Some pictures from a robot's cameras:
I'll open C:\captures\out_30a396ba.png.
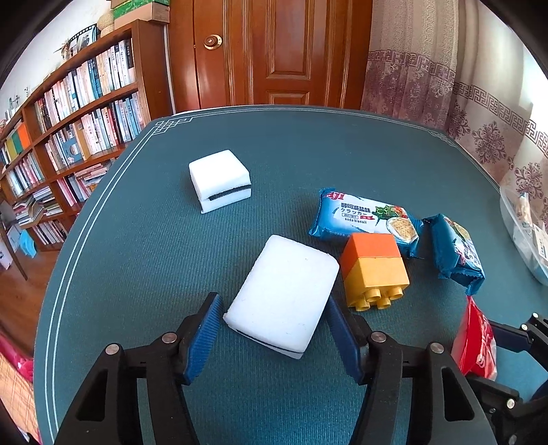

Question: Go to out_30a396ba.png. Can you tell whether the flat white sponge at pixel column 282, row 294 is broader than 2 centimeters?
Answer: Yep.

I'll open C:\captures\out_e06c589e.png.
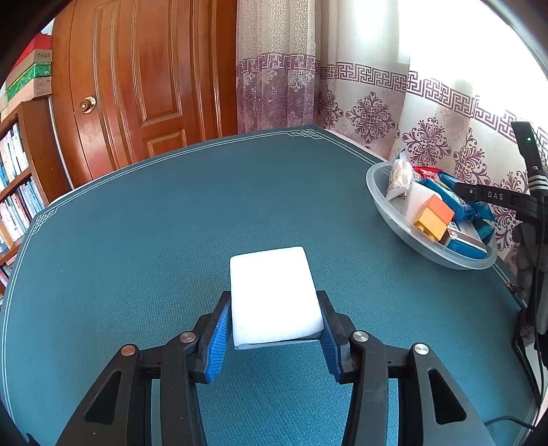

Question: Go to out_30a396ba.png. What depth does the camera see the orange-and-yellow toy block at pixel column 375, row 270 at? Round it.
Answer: 11 centimeters.

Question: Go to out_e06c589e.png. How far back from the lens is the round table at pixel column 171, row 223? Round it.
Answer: 23 centimeters.

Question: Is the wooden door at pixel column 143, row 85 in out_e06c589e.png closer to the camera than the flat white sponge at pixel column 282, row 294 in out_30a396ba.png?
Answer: Nope.

